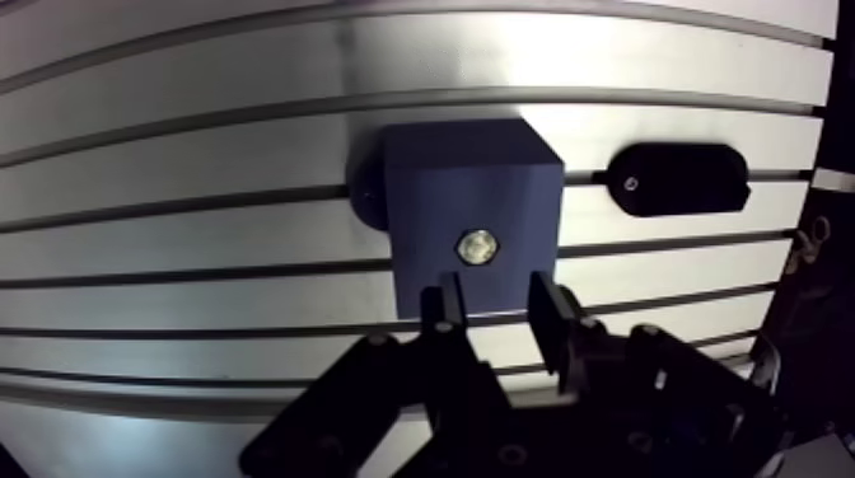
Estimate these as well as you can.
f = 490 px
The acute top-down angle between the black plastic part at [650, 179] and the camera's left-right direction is 10 deg.
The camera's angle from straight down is 30 deg.
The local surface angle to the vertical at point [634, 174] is 77 deg.
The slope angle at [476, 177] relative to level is 3 deg.
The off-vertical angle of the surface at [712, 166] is 30 deg.
